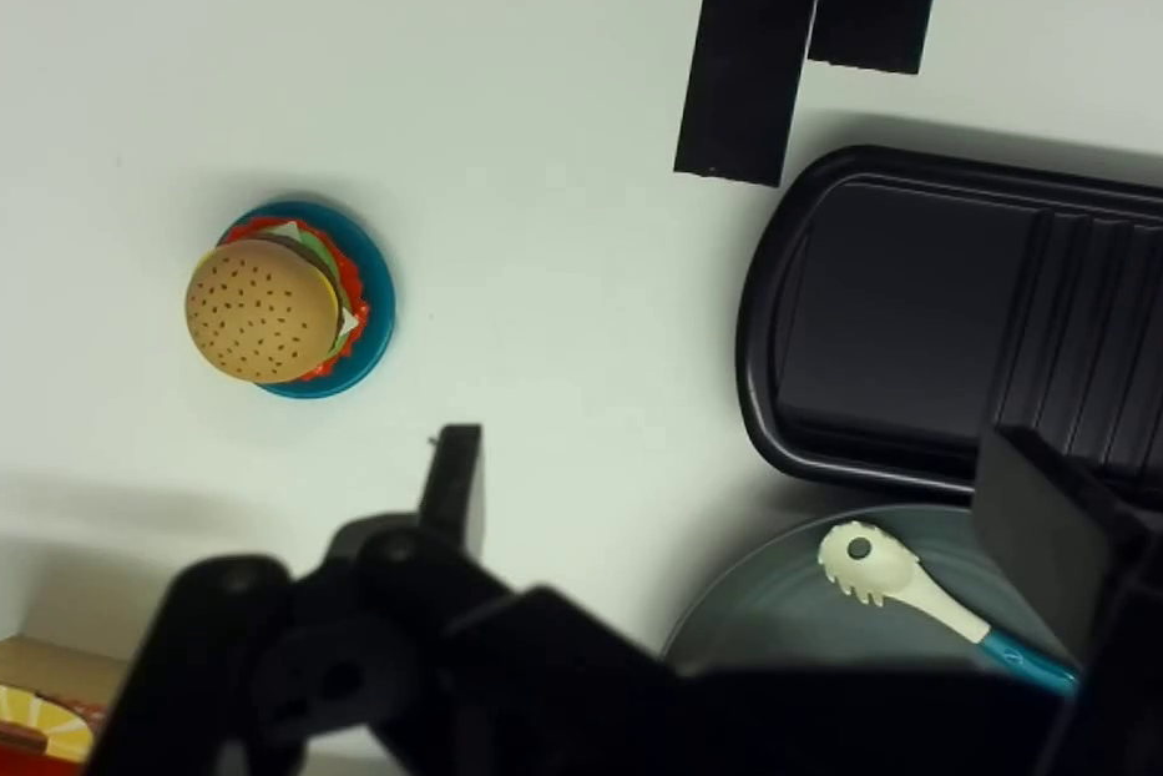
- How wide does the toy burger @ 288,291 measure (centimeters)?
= 9.5
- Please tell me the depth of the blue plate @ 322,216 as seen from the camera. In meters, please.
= 0.451
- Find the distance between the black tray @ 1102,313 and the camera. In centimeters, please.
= 42.4
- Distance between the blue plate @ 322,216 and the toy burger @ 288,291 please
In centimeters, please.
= 6.7
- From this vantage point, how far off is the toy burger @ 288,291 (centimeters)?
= 39.7
